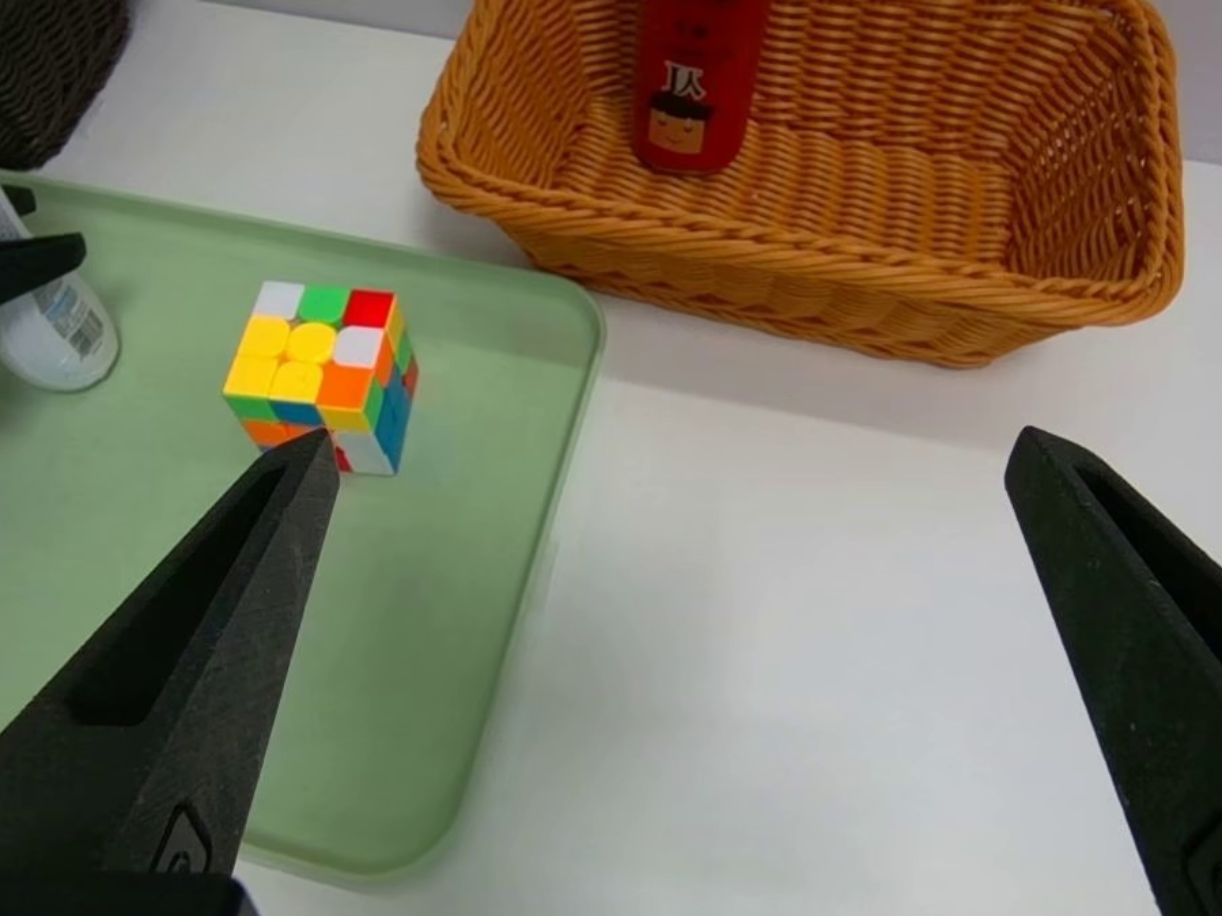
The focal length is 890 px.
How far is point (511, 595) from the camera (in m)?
0.354
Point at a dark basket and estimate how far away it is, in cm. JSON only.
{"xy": [8, 59], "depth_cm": 40.8}
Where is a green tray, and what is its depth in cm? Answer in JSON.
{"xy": [26, 494], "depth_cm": 37.4}
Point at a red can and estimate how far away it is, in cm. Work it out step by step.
Position in the image: (678, 63)
Edges: (637, 79), (753, 88)
Size in pixels = √((753 - 637)² + (88 - 79)²) = 116 px
Actual size ≈ 5.3 cm
Distance = focal length · actual size / size in pixels = 890 · 5.3 / 116 = 40.7 cm
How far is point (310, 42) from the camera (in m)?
0.512
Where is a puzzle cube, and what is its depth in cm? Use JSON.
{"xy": [322, 371], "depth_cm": 33.4}
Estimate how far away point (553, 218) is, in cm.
33.2
